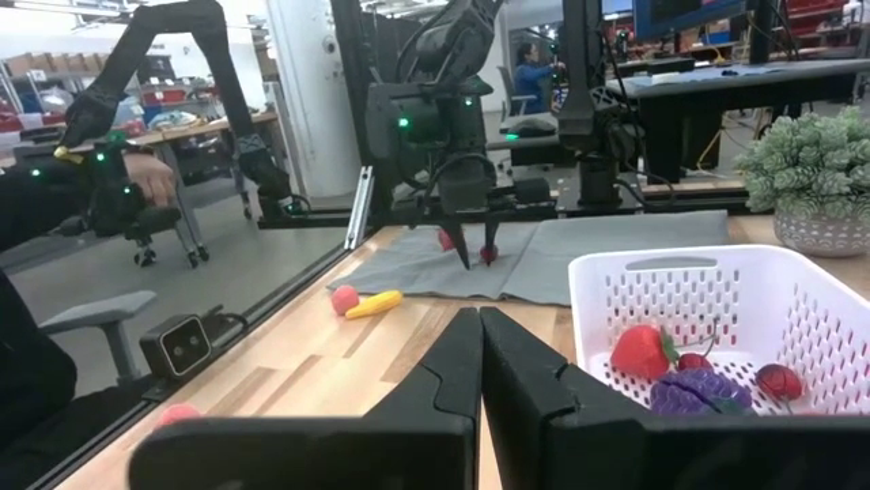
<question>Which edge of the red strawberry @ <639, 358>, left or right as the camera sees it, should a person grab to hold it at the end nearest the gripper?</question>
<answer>left</answer>
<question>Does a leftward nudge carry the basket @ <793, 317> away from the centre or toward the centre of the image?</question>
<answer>toward the centre</answer>
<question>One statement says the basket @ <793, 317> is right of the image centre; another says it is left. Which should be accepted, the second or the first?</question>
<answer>the first</answer>
